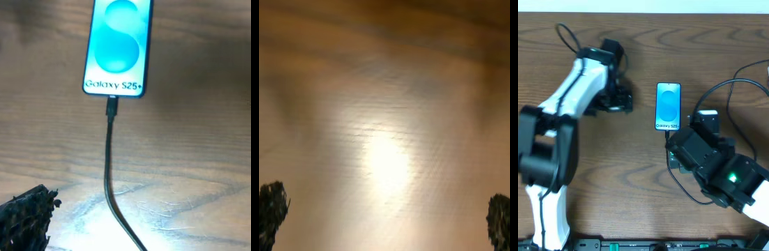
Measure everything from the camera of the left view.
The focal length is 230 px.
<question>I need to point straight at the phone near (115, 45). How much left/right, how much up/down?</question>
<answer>Left: 5.5 cm and up: 4.4 cm.</answer>
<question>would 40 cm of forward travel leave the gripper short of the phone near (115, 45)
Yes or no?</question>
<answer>No.</answer>
